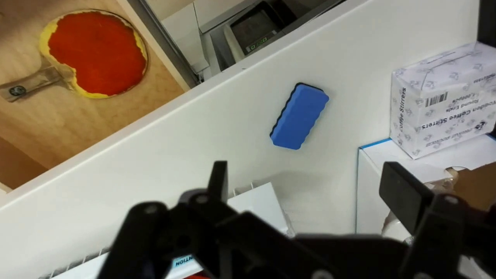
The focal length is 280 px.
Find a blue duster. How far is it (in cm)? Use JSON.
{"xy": [299, 116], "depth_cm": 43.5}
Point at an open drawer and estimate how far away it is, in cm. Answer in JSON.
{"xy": [124, 108], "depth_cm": 56.8}
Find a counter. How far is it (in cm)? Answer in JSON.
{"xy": [186, 140], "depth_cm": 44.6}
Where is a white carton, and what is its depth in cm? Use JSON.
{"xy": [370, 193], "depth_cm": 54.6}
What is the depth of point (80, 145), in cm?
59.7
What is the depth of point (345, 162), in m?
0.55
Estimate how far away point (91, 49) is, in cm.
48.1
